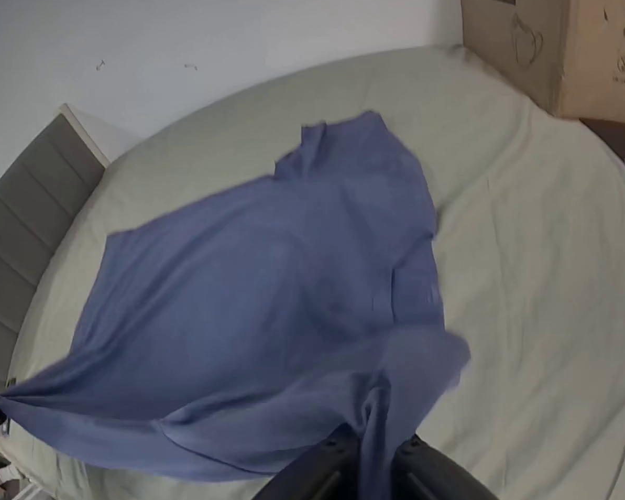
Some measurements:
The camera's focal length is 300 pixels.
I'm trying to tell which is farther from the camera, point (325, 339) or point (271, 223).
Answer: point (271, 223)
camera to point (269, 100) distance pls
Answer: 0.769 metres
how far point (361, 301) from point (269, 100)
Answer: 0.692 metres
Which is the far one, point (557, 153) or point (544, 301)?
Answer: point (557, 153)
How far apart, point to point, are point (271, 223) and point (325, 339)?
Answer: 0.192 metres
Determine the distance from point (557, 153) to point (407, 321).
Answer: 0.368 metres
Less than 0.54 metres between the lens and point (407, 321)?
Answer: yes
